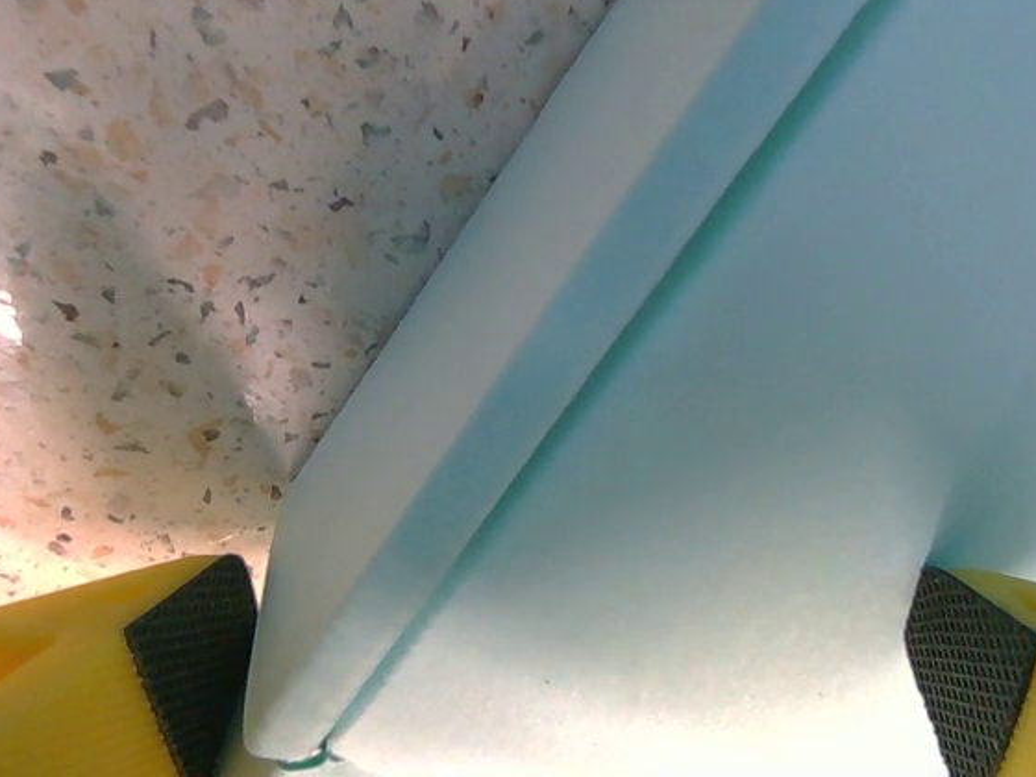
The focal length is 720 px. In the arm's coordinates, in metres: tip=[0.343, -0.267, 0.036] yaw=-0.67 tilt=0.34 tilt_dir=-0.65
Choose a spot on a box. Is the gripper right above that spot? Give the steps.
Box: pixel (755, 370)
Going straight down, the gripper lands at: (579, 596)
Error right in the picture ≈ 0.014 m
Error up in the picture ≈ 0.038 m
Picture right, in the arm's axes = (cos(yaw), sin(yaw)) = (cos(-0.67), sin(-0.67)) = (0.784, -0.621)
Picture up, in the arm's axes = (-sin(yaw), cos(yaw)) = (0.621, 0.784)
Move = error right × picture right + error up × picture up = 0.014 × (0.784, -0.621) + 0.038 × (0.621, 0.784) = (0.035, 0.021) m
Goal = tip + move = (0.343, -0.267) + (0.035, 0.021) = (0.378, -0.246) m
Length of the move = √(0.035² + 0.021²) = 0.041 m
Lined up (within 0.02 m)? 0.041 ≥ 0.02, so no
